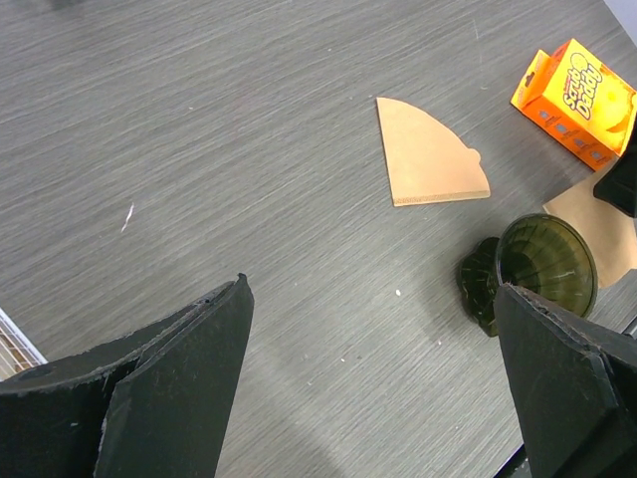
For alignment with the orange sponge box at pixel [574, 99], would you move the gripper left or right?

right

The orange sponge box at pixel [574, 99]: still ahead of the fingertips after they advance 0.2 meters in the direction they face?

yep

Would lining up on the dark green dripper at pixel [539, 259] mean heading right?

yep

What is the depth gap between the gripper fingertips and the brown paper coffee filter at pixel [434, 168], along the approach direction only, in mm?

268

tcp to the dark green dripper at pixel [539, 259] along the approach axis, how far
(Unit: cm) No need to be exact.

17

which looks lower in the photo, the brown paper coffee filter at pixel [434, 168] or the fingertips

the fingertips

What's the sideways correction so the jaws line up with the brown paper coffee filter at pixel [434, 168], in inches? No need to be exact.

right by 2

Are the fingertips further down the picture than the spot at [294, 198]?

yep

